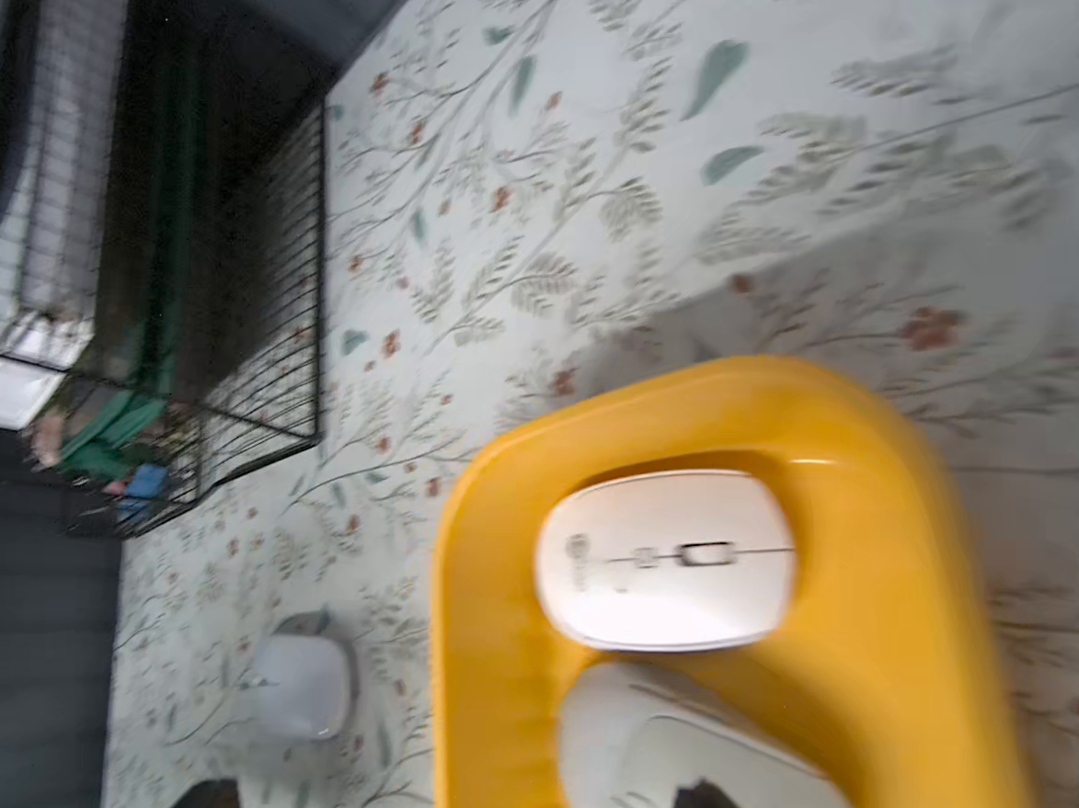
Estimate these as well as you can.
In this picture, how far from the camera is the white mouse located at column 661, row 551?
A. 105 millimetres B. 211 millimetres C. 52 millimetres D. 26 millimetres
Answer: B. 211 millimetres
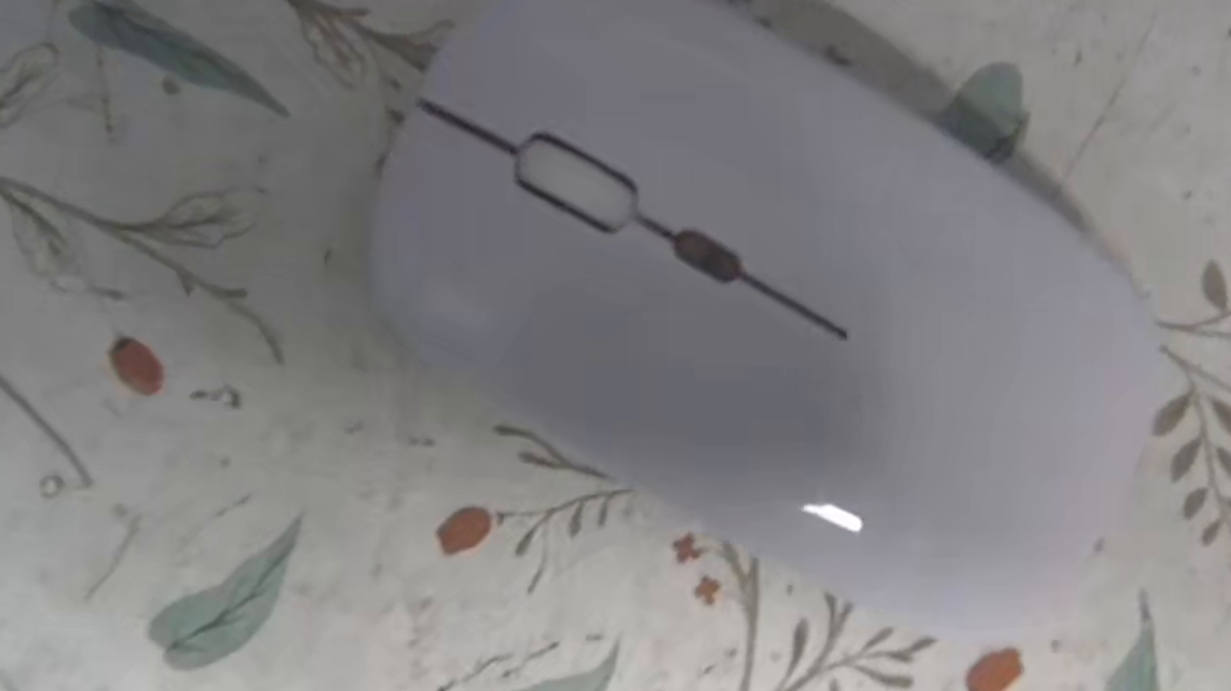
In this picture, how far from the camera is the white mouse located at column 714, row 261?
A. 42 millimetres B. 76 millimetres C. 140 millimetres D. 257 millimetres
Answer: C. 140 millimetres
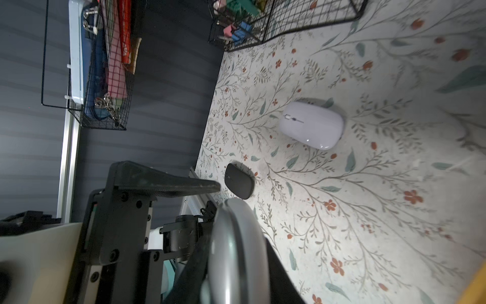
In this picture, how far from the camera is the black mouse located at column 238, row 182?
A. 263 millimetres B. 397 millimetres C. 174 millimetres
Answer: B. 397 millimetres
